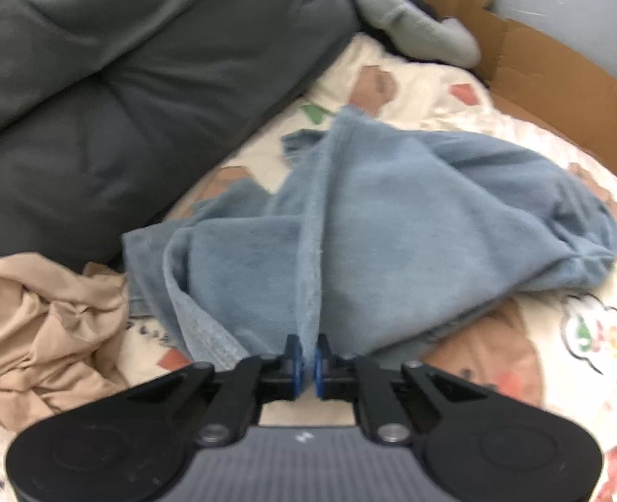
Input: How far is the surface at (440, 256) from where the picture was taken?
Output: around 213 mm
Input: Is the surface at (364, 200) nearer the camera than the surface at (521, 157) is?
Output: yes
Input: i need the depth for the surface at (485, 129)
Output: around 433 mm
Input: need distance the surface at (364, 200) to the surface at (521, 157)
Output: around 259 mm
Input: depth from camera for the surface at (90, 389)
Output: around 181 mm
